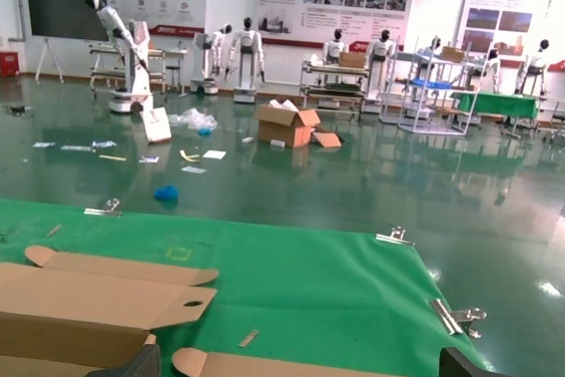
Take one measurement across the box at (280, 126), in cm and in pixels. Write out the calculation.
Actual size ≈ 60.4 cm
Edge pixels: (258, 124), (310, 129)
Size in the image = √((310 − 258)² + (129 − 124)²) = 52 px
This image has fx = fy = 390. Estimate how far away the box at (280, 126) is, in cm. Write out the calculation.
Depth = focal length × actual size ÷ size in the image = 390 × 60.4 ÷ 52 = 453.0 cm
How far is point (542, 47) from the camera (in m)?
5.643
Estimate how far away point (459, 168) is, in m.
4.007
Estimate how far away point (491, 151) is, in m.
4.737
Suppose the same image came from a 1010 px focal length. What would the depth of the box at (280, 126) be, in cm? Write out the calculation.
Depth = focal length × actual size ÷ size in the image = 1010 × 60.4 ÷ 52 = 1173.2 cm
